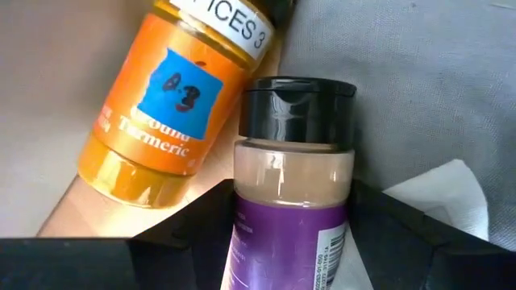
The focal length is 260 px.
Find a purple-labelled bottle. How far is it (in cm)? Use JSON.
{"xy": [294, 154], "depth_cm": 8.0}
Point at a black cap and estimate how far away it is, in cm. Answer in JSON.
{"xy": [296, 108], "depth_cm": 8.0}
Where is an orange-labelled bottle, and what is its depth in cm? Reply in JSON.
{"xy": [201, 43], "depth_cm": 8.5}
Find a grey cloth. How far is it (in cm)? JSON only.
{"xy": [423, 52], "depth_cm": 9.1}
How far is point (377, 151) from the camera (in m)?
0.10
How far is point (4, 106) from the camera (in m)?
0.13
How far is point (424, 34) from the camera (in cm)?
8.9
